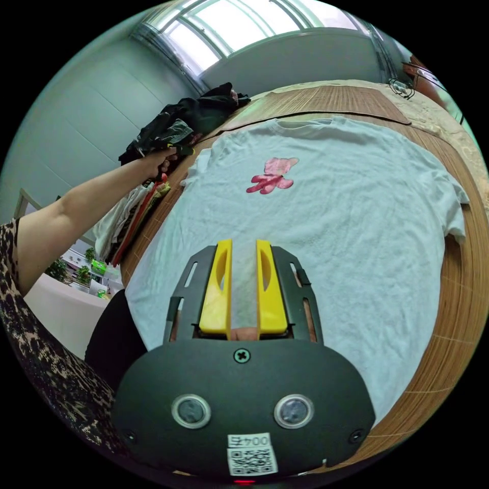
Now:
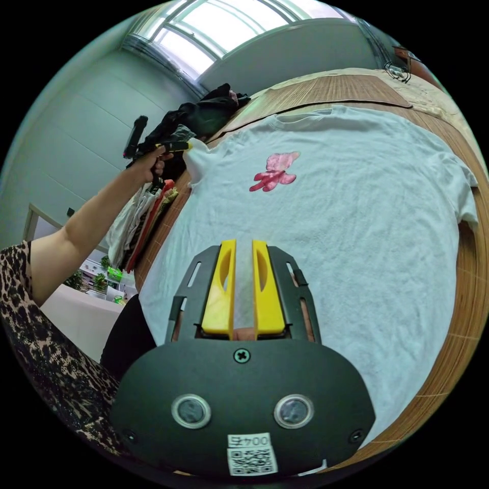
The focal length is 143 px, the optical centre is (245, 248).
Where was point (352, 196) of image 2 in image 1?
[346, 206]
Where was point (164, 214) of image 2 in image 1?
[155, 209]
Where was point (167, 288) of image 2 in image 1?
[156, 284]
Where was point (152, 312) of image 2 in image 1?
[138, 309]
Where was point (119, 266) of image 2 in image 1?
[105, 259]
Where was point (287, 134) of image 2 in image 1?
[286, 139]
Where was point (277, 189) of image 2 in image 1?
[274, 192]
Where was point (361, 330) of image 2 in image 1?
[351, 329]
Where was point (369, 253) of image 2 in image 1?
[359, 259]
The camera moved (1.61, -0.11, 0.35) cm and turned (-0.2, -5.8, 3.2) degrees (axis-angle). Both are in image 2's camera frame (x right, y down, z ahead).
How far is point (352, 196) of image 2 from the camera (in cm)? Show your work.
In image 1: (346, 206)
Lens distortion: too large to triangulate
Depth: about 16.4 cm
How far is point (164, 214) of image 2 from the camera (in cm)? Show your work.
In image 1: (155, 209)
Lens distortion: too large to triangulate
Depth: about 59.2 cm
